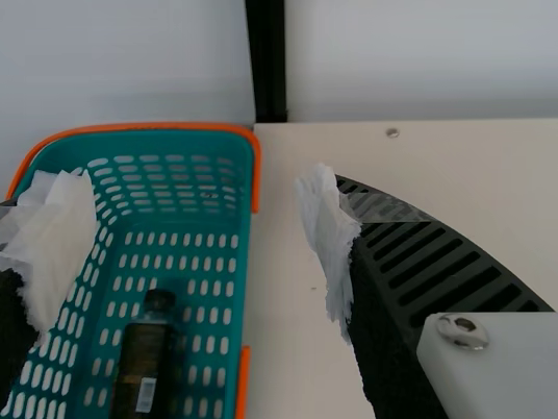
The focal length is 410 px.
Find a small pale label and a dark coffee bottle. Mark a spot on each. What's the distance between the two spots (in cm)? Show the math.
Small pale label: at (146, 395), depth ≈ 43.6 cm
Dark coffee bottle: at (135, 364), depth ≈ 45.6 cm
Gap in the image plane ≈ 3.0 cm
Depth gap = 45.6 − 43.6 = 2.0 cm
Total distance = √(gap in the image plane² + depth gap²) = √(3.0² + 2.0²) = 3.6 cm
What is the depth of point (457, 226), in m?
0.424
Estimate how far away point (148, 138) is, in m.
0.494
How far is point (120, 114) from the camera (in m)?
0.623
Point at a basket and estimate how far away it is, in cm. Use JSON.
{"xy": [243, 260], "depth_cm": 36.2}
